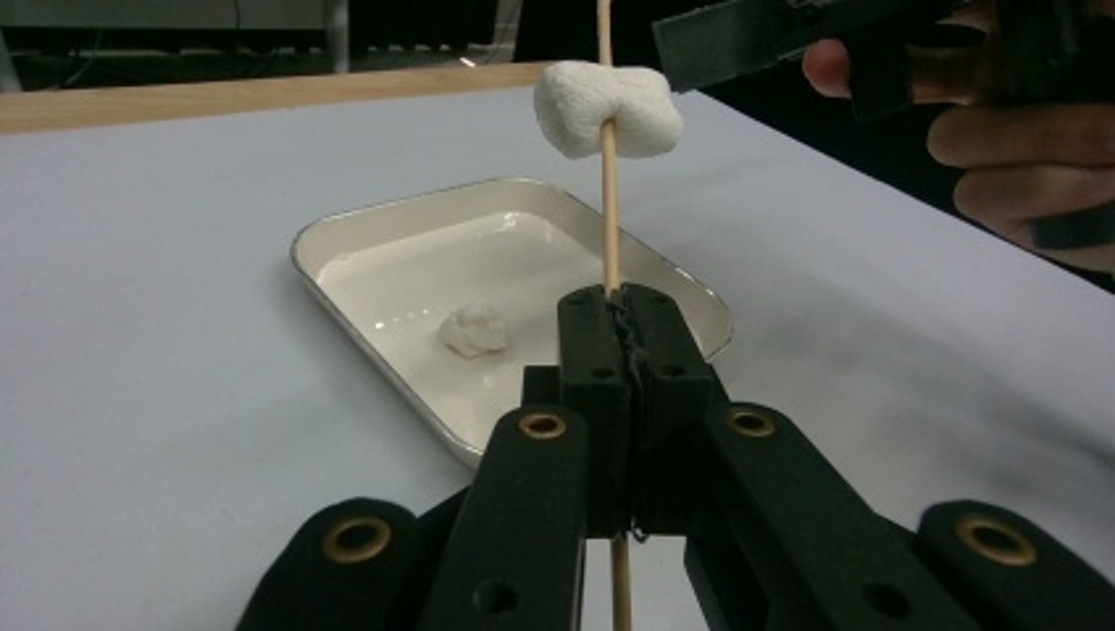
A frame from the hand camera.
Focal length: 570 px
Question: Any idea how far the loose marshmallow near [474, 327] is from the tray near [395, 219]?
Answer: 8.0 cm

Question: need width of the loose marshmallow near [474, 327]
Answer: 2.6 cm

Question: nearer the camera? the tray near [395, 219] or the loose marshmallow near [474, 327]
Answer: the loose marshmallow

